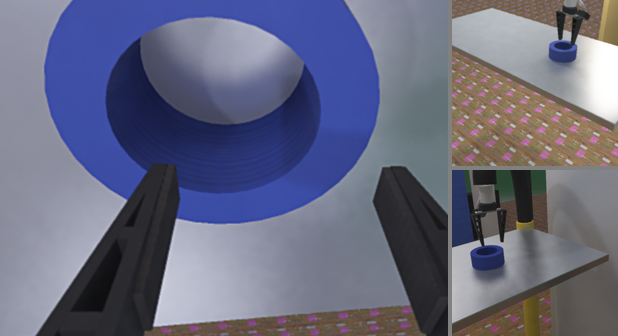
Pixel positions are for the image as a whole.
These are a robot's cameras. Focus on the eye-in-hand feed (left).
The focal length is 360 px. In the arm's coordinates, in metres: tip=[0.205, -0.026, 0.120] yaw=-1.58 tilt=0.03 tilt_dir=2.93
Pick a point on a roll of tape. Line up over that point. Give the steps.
Roll of tape: at (205, 152)
Going straight down, the gripper lands at: (269, 71)
Gap right in the image: about -0.030 m
Gap up in the image: about -0.031 m
Image right, in the arm's axes = (cos(yaw), sin(yaw)) = (cos(-1.58), sin(-1.58)) = (-0.009, -1.000)
Image up, in the arm's axes = (-sin(yaw), cos(yaw)) = (1.000, -0.009)
Move = gap right * image right + gap up * image up = -0.030 * (-0.009, -1.000) + (-0.031) * (1.000, -0.009) = (-0.031, 0.030) m
New position = tip + move = (0.205, -0.026) + (-0.031, 0.030) = (0.174, 0.004) m
Length of the move = sqrt((-0.031)^2 + 0.030^2) = 0.043 m
Lined up already (within 0.02 m)? 0.043 >= 0.02, so no
